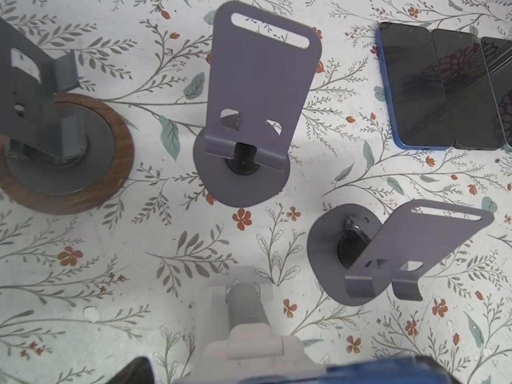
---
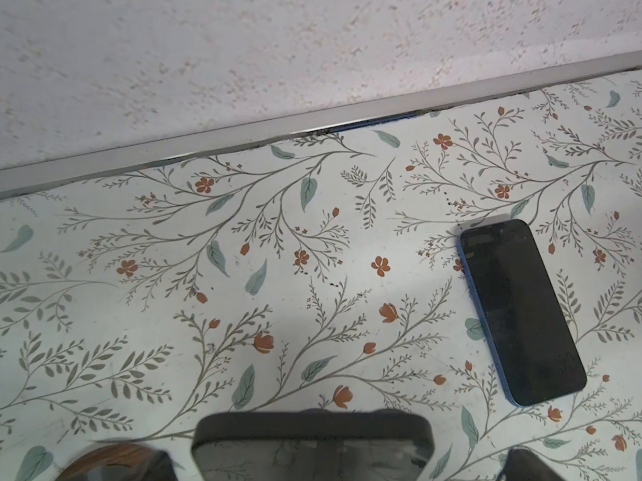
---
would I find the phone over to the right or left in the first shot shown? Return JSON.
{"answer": "right"}

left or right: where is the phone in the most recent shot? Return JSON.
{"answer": "right"}

